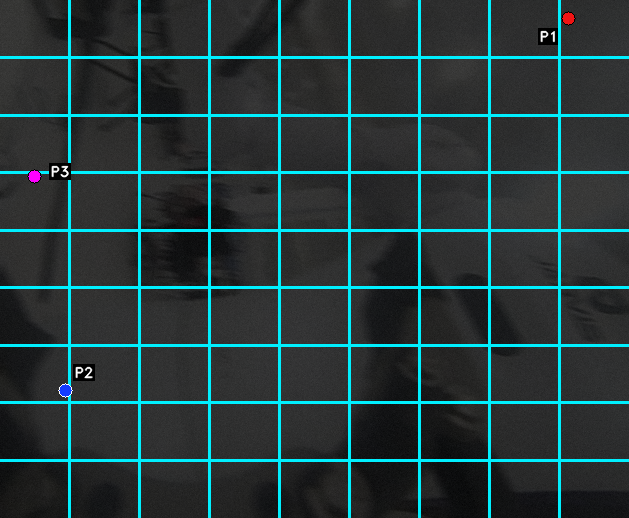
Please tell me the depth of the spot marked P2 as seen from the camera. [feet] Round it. 1 foot
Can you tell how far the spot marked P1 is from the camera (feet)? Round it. 13 feet
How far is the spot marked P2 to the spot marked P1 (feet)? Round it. 16 feet
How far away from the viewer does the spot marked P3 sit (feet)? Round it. 5 feet
